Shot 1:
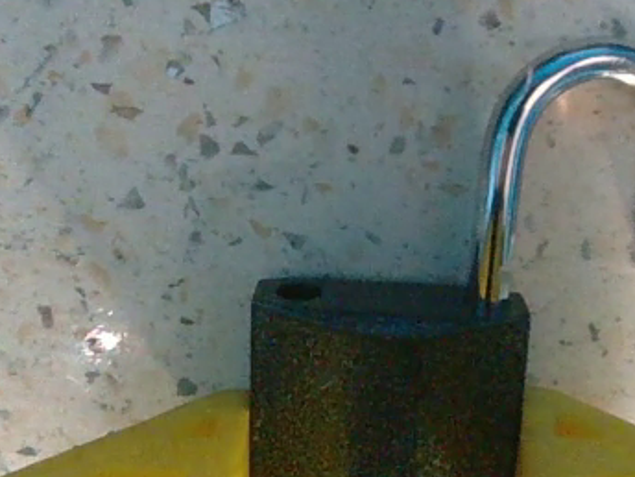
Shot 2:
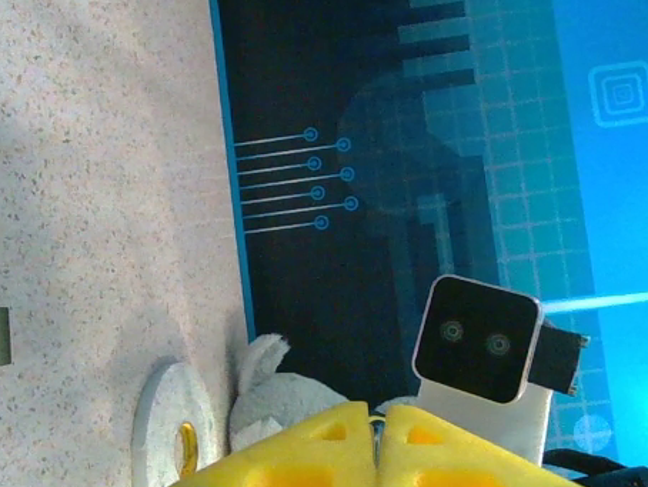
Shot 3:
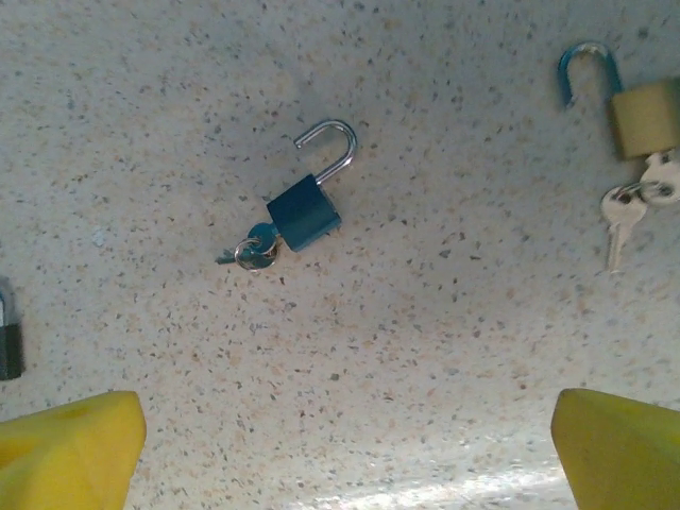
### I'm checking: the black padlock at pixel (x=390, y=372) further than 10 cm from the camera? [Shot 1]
no

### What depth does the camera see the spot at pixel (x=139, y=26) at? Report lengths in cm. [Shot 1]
8.4

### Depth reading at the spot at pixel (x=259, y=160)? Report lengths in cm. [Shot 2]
70.4

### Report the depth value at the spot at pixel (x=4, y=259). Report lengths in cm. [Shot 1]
9.5

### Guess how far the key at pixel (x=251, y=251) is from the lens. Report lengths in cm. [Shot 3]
18.7

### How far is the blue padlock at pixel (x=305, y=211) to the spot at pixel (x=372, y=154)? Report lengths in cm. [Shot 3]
3.8

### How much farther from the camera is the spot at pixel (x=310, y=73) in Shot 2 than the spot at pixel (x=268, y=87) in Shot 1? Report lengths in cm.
61.4

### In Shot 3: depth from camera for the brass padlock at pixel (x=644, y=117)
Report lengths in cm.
14.8

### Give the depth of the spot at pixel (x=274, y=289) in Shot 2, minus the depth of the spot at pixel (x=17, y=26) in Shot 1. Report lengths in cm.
61.0

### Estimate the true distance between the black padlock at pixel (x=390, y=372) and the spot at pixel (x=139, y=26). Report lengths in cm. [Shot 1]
4.9

